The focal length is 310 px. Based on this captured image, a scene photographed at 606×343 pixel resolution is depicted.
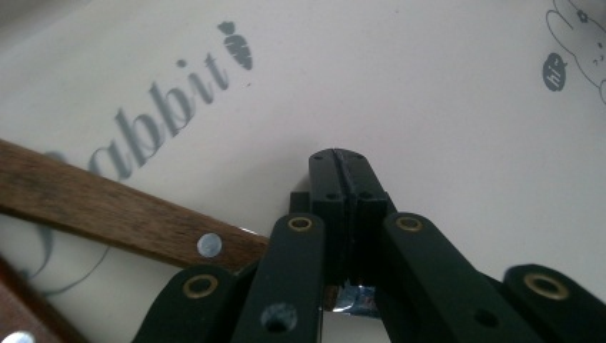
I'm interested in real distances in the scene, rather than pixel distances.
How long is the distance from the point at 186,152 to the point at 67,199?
0.110 feet

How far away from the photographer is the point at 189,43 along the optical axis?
0.108m

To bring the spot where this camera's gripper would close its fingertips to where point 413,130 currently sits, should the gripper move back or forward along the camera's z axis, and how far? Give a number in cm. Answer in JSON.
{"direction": "forward", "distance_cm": 2.4}

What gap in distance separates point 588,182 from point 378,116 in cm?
13.8

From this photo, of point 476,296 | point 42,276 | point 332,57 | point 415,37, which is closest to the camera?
point 476,296

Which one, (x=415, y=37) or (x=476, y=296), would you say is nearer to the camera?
(x=476, y=296)

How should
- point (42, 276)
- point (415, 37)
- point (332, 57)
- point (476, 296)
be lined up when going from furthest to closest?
point (415, 37) → point (332, 57) → point (42, 276) → point (476, 296)

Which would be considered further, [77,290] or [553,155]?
[553,155]

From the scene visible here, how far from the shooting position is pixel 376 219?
78 mm

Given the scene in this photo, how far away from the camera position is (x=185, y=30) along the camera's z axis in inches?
4.28

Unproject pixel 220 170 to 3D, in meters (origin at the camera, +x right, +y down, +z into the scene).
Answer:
(-0.027, 0.000, 0.101)

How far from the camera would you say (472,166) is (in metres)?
0.143

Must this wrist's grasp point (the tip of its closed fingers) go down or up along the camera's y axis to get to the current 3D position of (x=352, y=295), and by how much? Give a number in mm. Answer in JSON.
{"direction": "down", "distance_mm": 32}

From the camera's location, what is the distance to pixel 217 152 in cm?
10.2

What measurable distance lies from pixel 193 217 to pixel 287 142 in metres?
0.042

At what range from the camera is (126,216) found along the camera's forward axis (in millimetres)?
86

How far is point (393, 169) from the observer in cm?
12.6

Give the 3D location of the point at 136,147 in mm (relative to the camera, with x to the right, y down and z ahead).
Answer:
(-51, -7, 94)

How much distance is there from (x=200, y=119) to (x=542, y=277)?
98mm

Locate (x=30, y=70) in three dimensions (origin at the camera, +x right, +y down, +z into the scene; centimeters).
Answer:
(-7.8, -2.9, 8.9)

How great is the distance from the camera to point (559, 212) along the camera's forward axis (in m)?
0.157

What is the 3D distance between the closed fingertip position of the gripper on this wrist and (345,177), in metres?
0.025

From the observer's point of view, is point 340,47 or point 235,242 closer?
point 235,242

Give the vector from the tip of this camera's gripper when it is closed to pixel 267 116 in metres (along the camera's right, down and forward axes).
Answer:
(-0.022, -0.022, 0.000)

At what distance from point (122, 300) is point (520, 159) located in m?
0.181

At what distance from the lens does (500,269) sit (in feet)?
0.438
